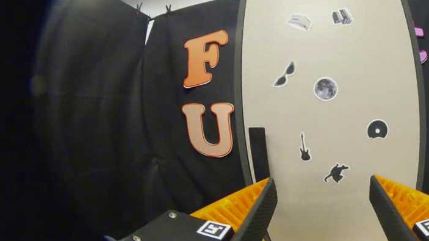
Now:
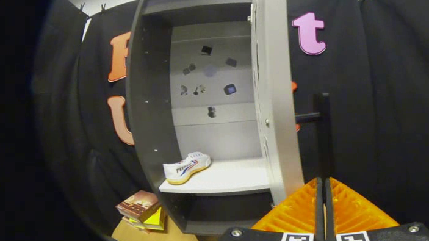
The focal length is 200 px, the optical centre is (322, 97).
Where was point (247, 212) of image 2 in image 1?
hidden
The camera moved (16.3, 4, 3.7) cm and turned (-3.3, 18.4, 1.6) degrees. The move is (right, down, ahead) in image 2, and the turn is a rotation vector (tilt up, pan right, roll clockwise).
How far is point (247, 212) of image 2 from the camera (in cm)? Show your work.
Same point in image 1: hidden, so can't triangulate
Depth ≈ 54.4 cm
